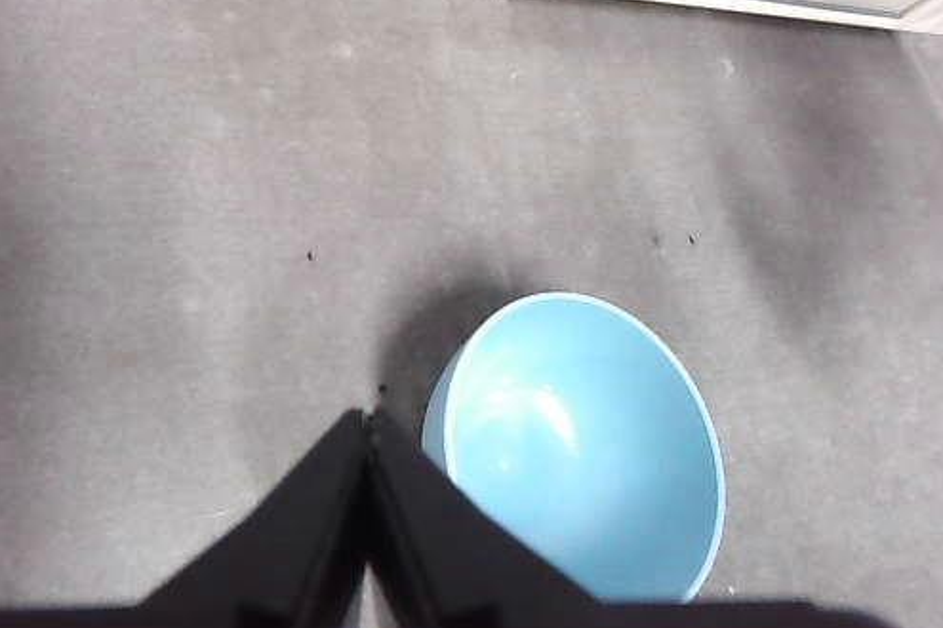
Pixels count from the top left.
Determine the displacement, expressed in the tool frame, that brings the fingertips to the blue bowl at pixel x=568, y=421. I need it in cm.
8.4 cm right, then 11.7 cm down, then 20.9 cm forward

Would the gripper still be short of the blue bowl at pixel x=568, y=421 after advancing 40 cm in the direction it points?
No

